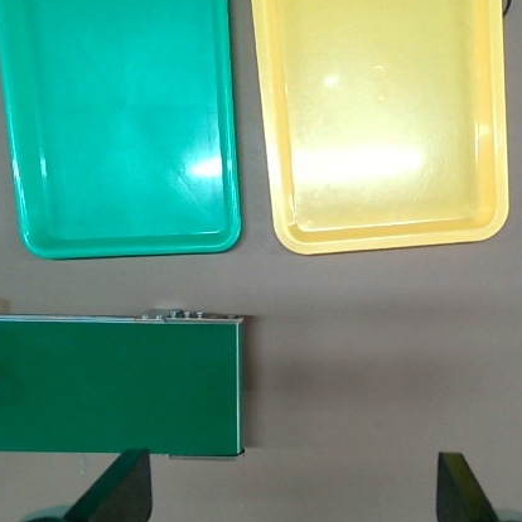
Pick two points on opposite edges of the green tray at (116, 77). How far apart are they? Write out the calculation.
Real span ≈ 25.2 cm
Edge pixels: (8, 123), (232, 109)
Span in pixels = √((232 - 8)² + (123 - 109)²) = 224 px
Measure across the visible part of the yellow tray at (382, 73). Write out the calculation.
Real span ≈ 26.5 cm
Edge pixels: (264, 118), (505, 110)
Span in pixels = √((505 - 264)² + (118 - 110)²) = 241 px
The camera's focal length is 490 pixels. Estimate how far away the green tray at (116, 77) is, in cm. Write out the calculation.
Distance = focal length · real span / span in pixels = 490 · 25.2 / 224 = 55.1 cm
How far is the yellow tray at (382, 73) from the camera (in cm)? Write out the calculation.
Distance = focal length · real span / span in pixels = 490 · 26.5 / 241 = 53.9 cm
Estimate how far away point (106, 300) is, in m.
0.586
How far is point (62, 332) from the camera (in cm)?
52.2
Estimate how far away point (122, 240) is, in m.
0.572
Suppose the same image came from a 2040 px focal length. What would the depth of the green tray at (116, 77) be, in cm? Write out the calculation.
Distance = focal length · real span / span in pixels = 2040 · 25.2 / 224 = 229.5 cm
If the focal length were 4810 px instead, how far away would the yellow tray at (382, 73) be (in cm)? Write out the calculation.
Distance = focal length · real span / span in pixels = 4810 · 26.5 / 241 = 528.9 cm
